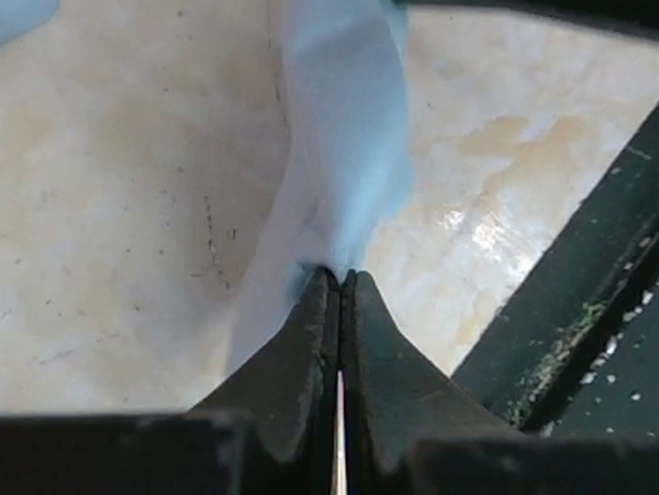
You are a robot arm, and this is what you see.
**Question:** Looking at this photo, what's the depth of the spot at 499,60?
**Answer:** 27.1 cm

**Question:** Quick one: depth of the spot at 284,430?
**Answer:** 7.5 cm

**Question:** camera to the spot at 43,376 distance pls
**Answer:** 24.0 cm

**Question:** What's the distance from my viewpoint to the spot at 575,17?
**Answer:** 14.1 cm

